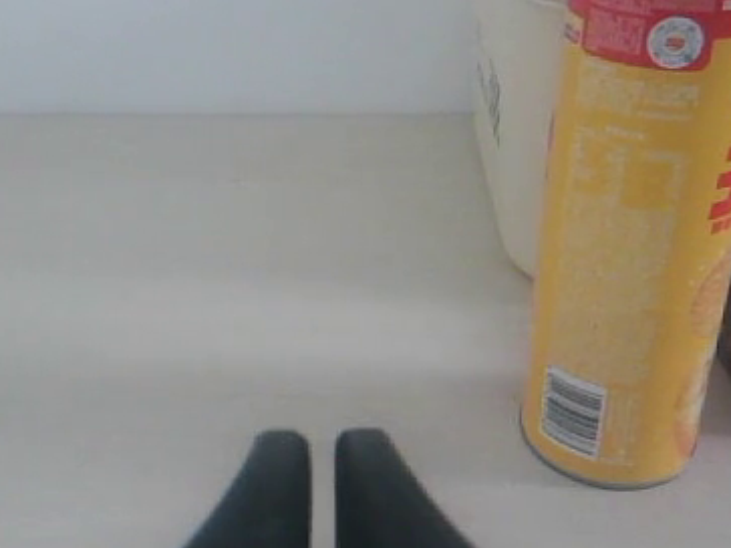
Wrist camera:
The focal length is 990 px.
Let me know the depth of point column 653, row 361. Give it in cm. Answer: 33.9 cm
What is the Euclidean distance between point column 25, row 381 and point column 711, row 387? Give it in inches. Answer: 11.5 in
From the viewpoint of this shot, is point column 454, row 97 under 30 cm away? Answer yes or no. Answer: no
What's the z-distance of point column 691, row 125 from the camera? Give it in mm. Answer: 298 mm
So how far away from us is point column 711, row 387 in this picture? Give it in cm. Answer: 42.1 cm
